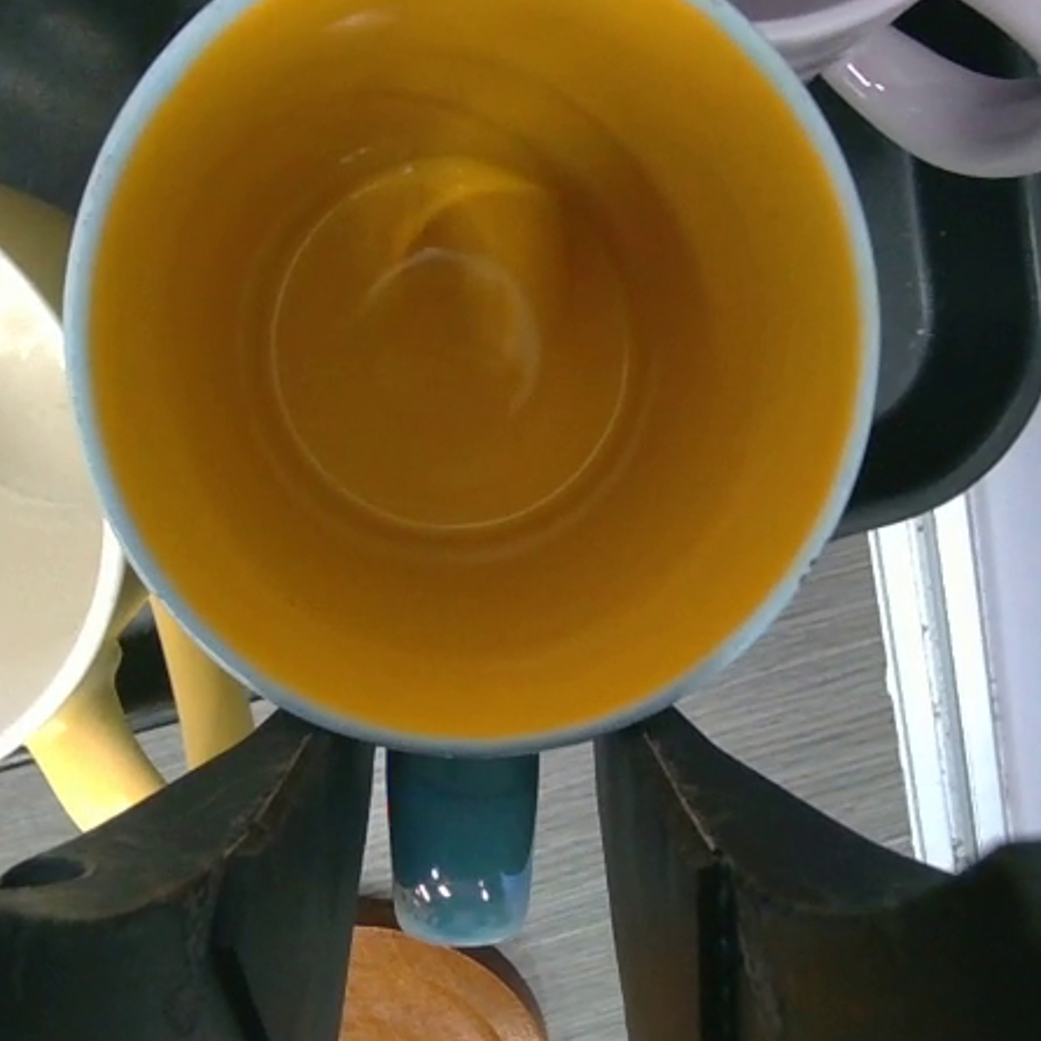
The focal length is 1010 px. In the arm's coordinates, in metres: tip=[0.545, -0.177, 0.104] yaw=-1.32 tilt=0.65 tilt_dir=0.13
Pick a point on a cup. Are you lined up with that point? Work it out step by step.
Cup: pixel (474, 306)
Going straight down, the gripper lands at: (481, 681)
Gap right in the picture ≈ -0.001 m
Gap up in the picture ≈ 0.054 m
Picture right, in the arm's axes = (cos(yaw), sin(yaw)) = (cos(-1.32), sin(-1.32)) = (0.248, -0.969)
Picture up, in the arm's axes = (-sin(yaw), cos(yaw)) = (0.969, 0.248)
Move = gap right · picture right + gap up · picture up = -0.001 · (0.248, -0.969) + 0.054 · (0.969, 0.248) = (0.052, 0.014) m
Goal = tip + move = (0.545, -0.177) + (0.052, 0.014) = (0.597, -0.163) m
Distance to move = √(0.052² + 0.014²) = 0.054 m
Lined up (within 0.02 m)? 0.054 ≥ 0.02, so no
